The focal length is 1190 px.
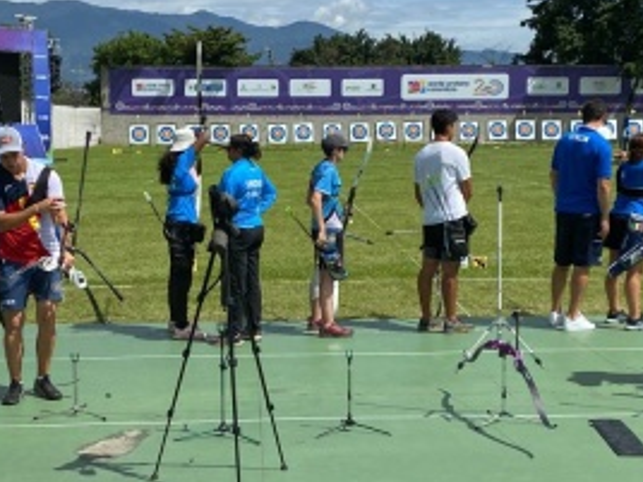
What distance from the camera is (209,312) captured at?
40.1 ft

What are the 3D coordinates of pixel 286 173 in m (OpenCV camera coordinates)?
(-1.11, -2.11, 37.60)

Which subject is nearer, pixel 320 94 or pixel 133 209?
pixel 133 209

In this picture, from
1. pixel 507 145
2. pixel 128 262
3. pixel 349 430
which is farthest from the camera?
pixel 507 145

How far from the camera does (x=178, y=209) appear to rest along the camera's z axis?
1044 centimetres

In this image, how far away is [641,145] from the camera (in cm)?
1082

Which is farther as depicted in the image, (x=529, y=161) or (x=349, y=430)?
(x=529, y=161)

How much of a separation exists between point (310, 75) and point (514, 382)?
5399 cm

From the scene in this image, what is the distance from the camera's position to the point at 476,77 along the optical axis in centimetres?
6253

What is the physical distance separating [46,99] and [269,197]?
35.8 m

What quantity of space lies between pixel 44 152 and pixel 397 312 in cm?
2849

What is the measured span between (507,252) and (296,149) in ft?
131

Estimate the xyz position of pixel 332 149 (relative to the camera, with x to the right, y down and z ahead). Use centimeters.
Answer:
(9, -81, 1063)

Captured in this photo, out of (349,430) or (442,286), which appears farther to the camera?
(442,286)

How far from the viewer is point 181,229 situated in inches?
398

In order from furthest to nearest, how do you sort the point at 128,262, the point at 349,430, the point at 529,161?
the point at 529,161 > the point at 128,262 > the point at 349,430

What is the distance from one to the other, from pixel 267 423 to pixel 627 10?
60.2 metres

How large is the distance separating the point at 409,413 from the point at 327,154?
3409 mm

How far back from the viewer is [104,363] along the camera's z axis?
968 centimetres

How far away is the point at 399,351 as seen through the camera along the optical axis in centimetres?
1009

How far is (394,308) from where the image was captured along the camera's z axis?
12.5 metres

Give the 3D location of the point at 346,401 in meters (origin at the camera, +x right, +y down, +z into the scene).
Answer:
(0.17, 1.12, 8.28)

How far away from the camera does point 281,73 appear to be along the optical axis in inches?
2440
